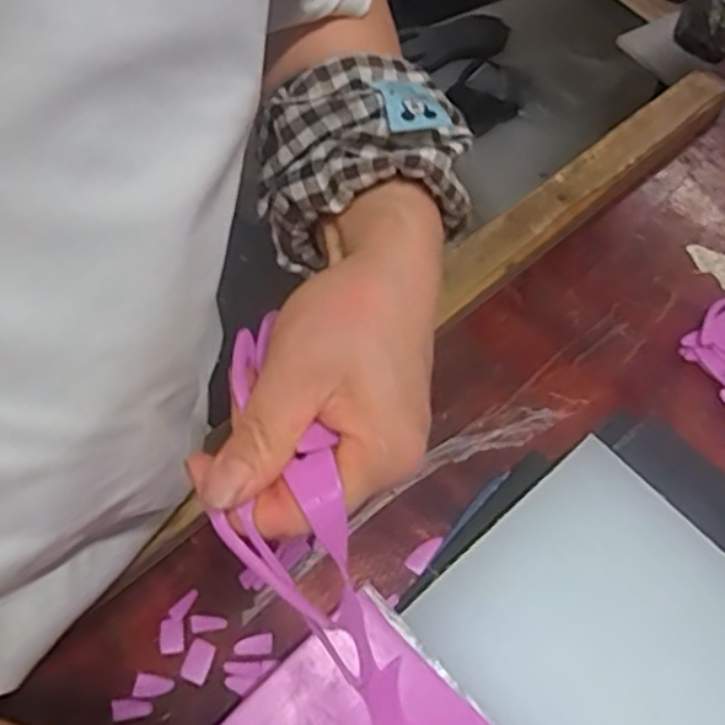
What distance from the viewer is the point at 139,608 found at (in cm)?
38.4

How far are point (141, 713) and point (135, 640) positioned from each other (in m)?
0.031

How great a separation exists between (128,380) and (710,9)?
2.304 feet

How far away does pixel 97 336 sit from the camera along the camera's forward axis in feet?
0.660

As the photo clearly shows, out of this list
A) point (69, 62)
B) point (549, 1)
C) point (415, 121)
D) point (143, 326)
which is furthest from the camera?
point (549, 1)

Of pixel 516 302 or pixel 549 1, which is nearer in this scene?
pixel 516 302

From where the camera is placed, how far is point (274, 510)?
0.805 ft

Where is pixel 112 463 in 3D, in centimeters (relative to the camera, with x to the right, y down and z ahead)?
(-7.5, 2.9, 22.7)

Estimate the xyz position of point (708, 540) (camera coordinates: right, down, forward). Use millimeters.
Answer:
(158, 79, 383)

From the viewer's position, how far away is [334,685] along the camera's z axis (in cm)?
34.0

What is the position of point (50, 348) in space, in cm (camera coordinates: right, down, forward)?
(-8.2, -0.4, 19.5)

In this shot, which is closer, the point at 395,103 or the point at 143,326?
the point at 143,326

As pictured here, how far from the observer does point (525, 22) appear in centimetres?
167.2

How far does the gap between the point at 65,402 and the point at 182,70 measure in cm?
9.4

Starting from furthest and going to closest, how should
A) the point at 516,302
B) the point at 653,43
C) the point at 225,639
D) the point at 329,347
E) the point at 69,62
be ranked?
the point at 653,43 → the point at 516,302 → the point at 225,639 → the point at 329,347 → the point at 69,62

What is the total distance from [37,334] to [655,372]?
0.368 m

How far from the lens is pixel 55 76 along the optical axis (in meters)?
0.169

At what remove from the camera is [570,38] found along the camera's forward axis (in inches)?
63.58

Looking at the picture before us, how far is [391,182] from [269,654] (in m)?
0.228

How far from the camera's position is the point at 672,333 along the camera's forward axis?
1.571 ft

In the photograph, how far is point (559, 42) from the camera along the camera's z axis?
1631 millimetres

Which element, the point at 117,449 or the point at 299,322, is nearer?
the point at 117,449

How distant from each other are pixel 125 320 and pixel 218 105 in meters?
0.065
